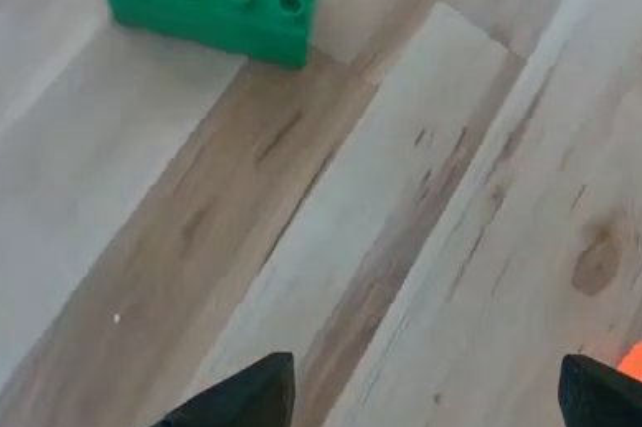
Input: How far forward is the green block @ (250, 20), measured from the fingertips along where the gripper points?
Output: 92 mm.
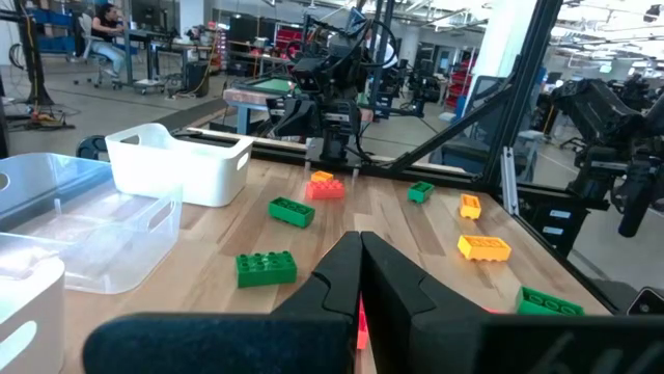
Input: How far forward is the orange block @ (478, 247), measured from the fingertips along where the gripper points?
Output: 318 mm.
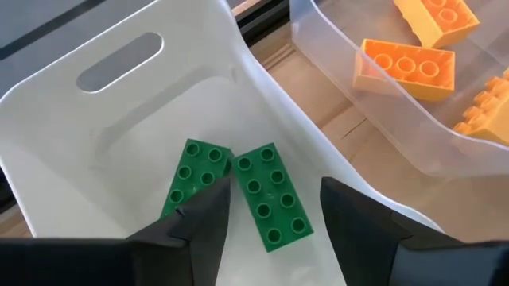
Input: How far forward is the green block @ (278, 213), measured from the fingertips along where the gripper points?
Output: 43 mm.
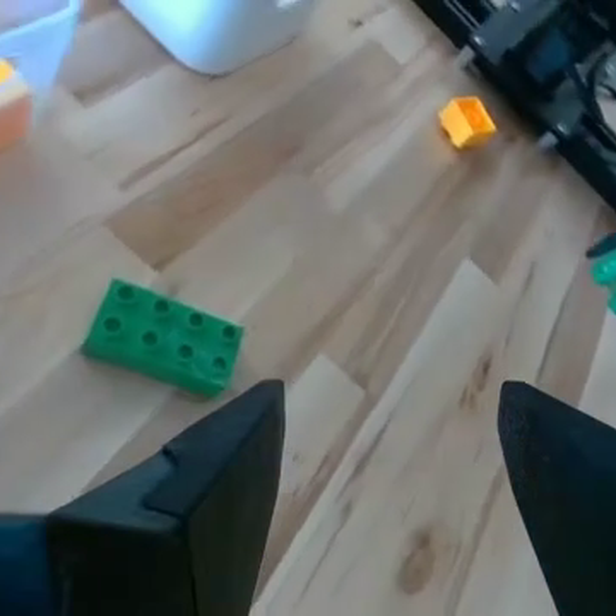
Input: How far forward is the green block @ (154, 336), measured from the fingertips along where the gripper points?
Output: 131 mm.
